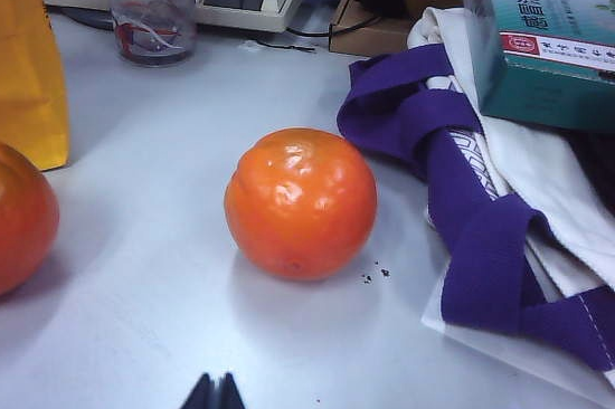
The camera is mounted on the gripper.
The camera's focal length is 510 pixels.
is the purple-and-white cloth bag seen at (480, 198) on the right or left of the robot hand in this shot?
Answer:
Right.
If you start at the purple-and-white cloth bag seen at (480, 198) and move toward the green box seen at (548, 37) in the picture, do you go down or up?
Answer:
Up.
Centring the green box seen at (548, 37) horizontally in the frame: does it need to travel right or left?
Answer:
Left.
